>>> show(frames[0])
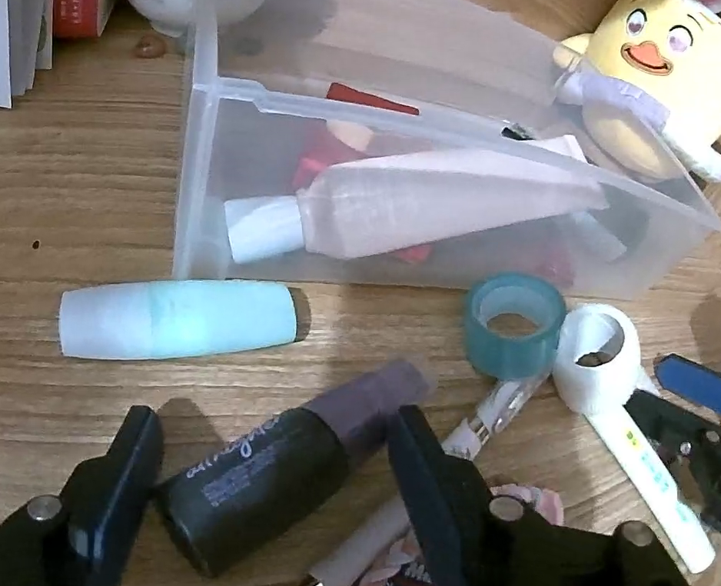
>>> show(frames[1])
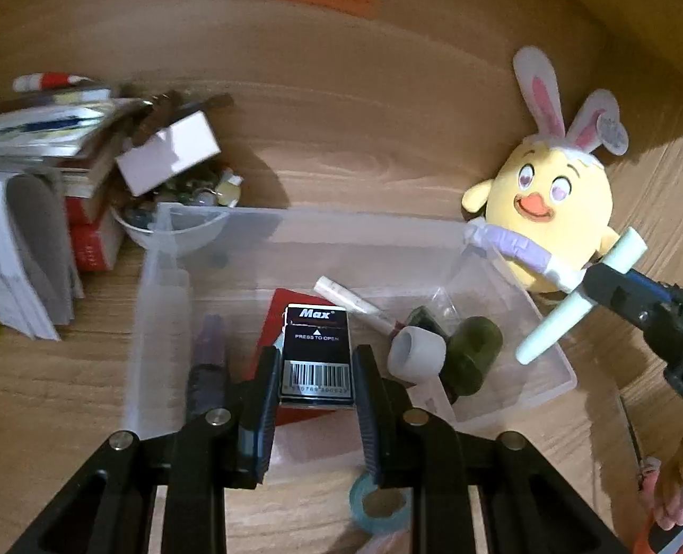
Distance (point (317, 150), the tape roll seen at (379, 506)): 304 mm
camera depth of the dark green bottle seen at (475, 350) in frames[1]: 217 mm
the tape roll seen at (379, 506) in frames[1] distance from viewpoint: 161 mm
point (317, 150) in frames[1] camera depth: 305 mm
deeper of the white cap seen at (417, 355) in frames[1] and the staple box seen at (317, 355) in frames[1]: the white cap
